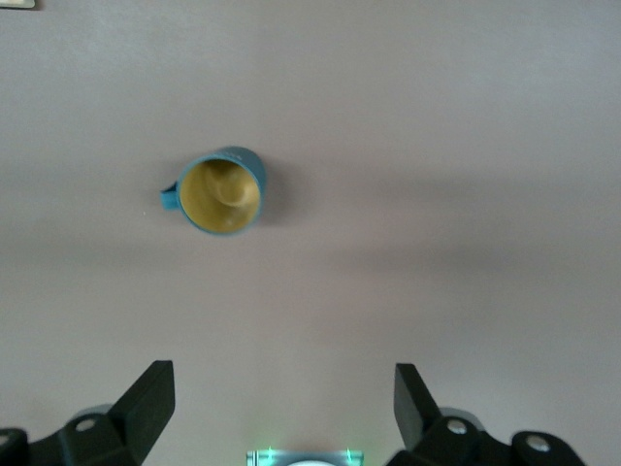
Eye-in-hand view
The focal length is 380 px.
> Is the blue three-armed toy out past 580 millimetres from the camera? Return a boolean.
not visible
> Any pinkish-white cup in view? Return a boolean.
false
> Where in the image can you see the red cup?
not in frame
